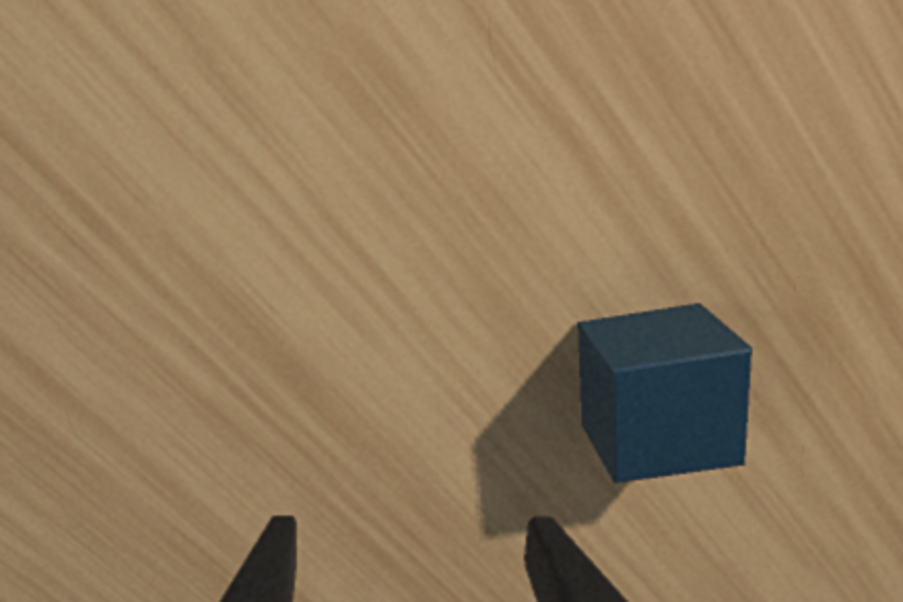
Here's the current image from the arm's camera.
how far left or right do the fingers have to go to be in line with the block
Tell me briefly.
Probably 3 inches right.
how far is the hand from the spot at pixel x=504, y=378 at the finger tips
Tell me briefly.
About 7 inches from the spot at pixel x=504, y=378.
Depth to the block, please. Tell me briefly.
That's 9 inches.
